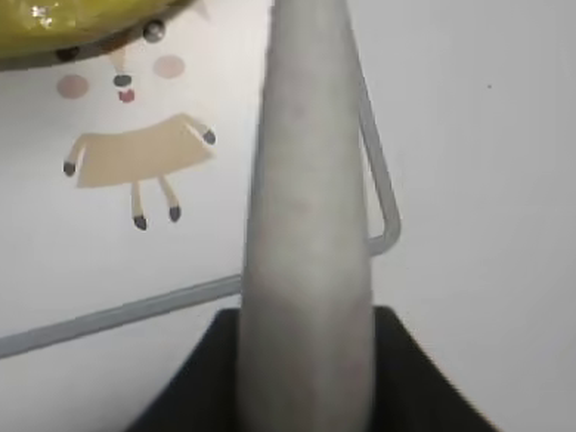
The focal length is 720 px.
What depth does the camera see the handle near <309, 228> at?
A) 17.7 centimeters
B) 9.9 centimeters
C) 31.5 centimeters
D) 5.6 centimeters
B)
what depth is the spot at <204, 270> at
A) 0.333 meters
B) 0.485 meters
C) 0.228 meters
A)
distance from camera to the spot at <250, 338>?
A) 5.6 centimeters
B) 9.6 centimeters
B)
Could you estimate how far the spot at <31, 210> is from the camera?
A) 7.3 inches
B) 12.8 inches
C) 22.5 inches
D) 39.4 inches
B)
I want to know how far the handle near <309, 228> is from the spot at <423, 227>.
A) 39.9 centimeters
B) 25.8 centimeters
B)
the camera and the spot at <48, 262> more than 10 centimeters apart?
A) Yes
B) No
A)
